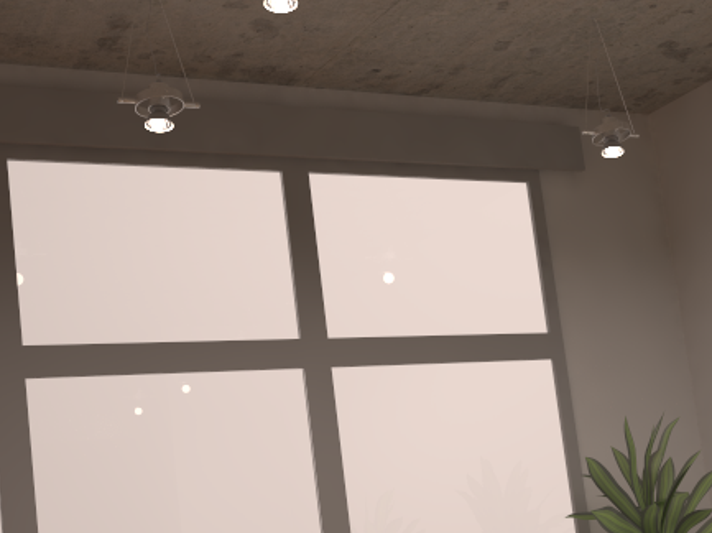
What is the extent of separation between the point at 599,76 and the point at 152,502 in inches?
89.4

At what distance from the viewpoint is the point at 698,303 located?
221 inches

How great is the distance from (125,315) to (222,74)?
2.97ft

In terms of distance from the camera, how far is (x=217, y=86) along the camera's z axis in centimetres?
505

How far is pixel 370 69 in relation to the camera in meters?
5.10

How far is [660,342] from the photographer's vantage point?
18.5ft

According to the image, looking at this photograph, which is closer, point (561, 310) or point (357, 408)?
point (357, 408)

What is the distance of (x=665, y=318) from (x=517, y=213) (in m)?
0.77

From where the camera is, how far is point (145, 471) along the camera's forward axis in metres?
4.58

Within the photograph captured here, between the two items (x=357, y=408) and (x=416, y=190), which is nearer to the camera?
(x=357, y=408)

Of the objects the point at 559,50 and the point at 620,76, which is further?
the point at 620,76

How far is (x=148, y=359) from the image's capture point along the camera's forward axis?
4673 millimetres

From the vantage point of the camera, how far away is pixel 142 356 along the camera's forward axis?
15.3ft

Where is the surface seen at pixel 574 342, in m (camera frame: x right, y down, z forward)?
(0.83, 0.29, 5.45)

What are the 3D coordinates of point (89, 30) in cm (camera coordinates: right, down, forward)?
(-80, -71, 454)

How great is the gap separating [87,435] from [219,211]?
0.88m

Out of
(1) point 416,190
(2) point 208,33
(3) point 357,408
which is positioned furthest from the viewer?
(1) point 416,190

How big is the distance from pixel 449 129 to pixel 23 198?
1583 mm

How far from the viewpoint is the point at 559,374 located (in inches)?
211

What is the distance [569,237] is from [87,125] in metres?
1.88

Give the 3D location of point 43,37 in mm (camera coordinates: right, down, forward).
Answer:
(-936, -689, 4561)

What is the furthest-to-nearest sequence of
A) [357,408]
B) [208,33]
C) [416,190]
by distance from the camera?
[416,190]
[357,408]
[208,33]

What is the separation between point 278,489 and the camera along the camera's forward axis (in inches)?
187
